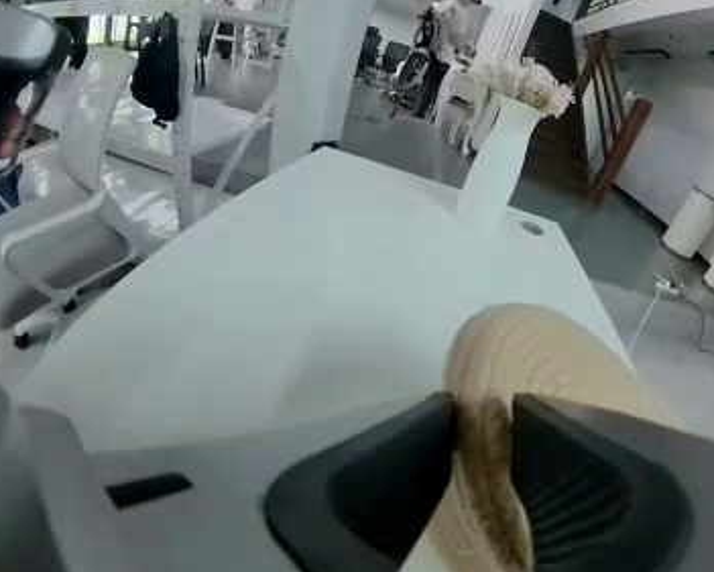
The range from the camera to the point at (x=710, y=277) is 1.50 m.
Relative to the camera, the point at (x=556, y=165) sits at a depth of 2.89 m.
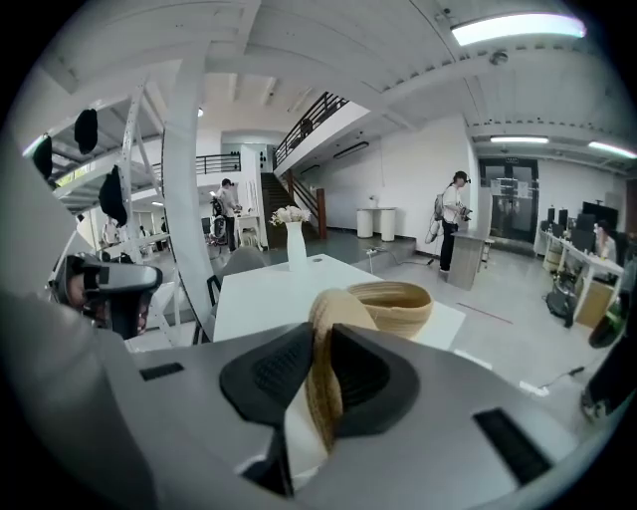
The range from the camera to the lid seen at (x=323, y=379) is 0.10 m.
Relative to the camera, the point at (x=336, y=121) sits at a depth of 2.54 m.
